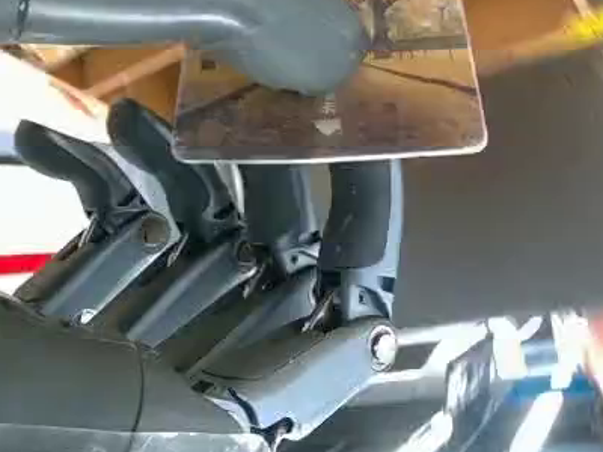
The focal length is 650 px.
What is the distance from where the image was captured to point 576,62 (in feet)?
1.07

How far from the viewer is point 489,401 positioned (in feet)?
18.01

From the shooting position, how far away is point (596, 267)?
303 mm

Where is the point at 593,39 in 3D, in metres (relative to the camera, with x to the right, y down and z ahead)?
(0.151, -0.096, 0.323)

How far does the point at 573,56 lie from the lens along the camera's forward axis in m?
0.33

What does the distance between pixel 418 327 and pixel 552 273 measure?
0.242ft

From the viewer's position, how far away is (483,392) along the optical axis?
17.946ft

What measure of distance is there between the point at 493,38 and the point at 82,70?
0.18m

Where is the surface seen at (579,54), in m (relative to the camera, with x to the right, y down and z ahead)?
(0.145, -0.089, 0.325)

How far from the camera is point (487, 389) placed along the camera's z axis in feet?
18.23

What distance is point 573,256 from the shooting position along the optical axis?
12.18 inches

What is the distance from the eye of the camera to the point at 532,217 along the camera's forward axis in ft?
1.06
